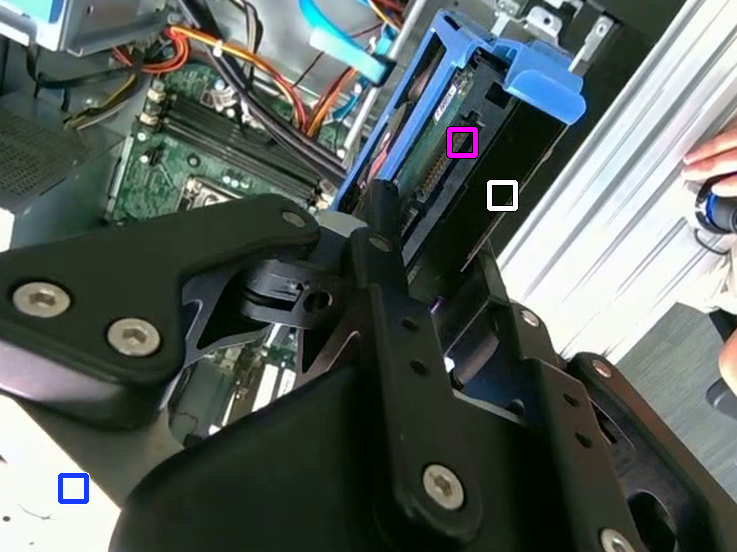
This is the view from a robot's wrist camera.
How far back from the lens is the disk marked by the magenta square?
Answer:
Its depth is about 13.2 cm.
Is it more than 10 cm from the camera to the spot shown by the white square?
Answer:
yes
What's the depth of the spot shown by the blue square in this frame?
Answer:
I'd say 6.5 cm.
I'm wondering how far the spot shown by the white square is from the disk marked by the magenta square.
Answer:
About 1.7 cm, straight-line.
